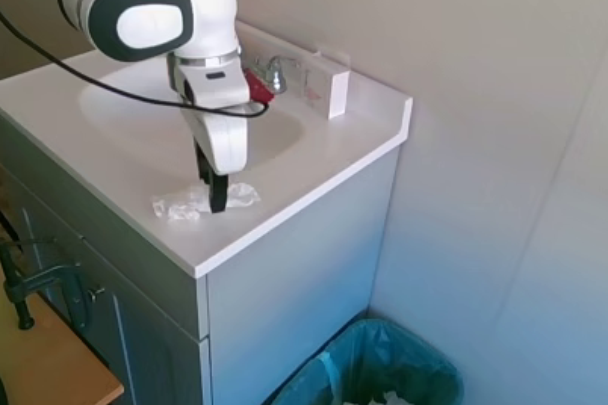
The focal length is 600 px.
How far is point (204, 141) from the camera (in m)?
0.712
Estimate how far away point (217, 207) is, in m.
0.780
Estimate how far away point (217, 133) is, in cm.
66.3
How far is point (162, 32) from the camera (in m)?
0.620
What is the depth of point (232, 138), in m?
0.671
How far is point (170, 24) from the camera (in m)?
0.621
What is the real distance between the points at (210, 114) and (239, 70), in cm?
6.8
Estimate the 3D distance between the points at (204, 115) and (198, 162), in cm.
16.7
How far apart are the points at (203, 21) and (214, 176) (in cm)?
19.4
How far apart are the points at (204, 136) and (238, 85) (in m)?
0.082
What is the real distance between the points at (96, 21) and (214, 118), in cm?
15.9
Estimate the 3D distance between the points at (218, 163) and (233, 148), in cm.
2.4
